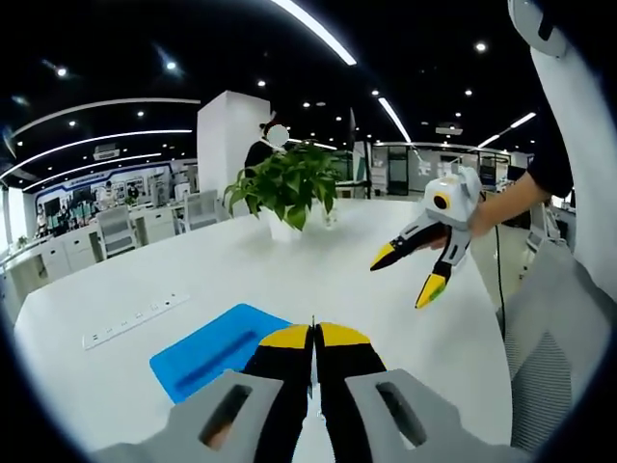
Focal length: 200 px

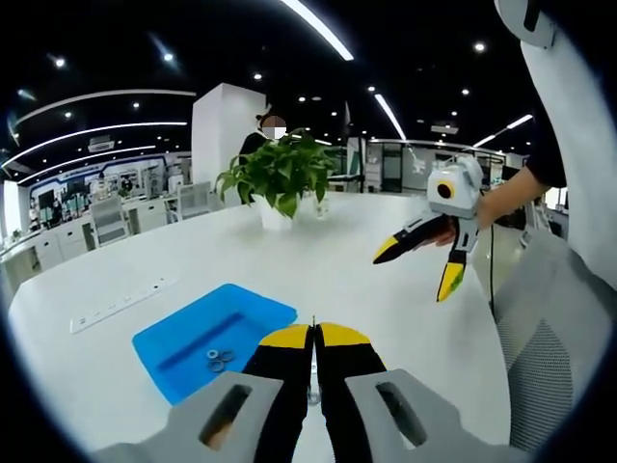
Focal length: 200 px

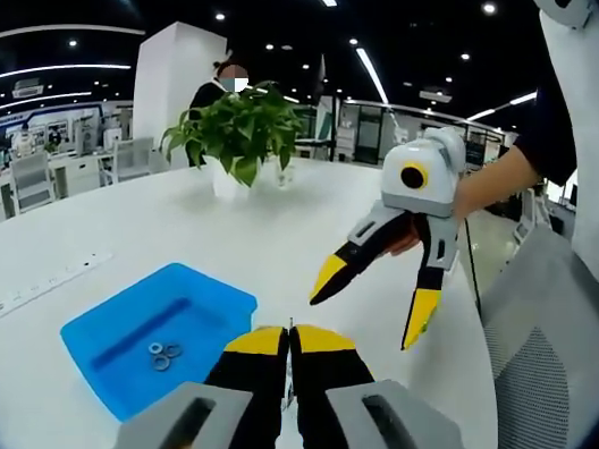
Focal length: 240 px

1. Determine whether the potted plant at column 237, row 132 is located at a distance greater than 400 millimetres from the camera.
Yep
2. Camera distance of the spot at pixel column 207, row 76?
2858 millimetres
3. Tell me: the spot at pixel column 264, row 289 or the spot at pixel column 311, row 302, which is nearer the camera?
The spot at pixel column 311, row 302
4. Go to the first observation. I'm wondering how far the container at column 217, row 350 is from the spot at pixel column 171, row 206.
2579 millimetres
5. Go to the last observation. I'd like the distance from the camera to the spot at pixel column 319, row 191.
859 millimetres
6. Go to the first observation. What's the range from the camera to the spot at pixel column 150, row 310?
294 millimetres
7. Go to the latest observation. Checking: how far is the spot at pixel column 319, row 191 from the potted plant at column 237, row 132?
405 millimetres
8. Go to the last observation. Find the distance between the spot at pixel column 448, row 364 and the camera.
194 millimetres
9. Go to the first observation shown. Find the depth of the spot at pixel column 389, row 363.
205 millimetres
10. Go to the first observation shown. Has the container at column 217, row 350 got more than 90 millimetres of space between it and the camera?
Yep
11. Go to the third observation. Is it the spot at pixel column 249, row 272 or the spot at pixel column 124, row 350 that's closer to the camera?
The spot at pixel column 124, row 350
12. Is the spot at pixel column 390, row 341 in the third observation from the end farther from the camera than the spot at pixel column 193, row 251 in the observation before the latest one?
Nope
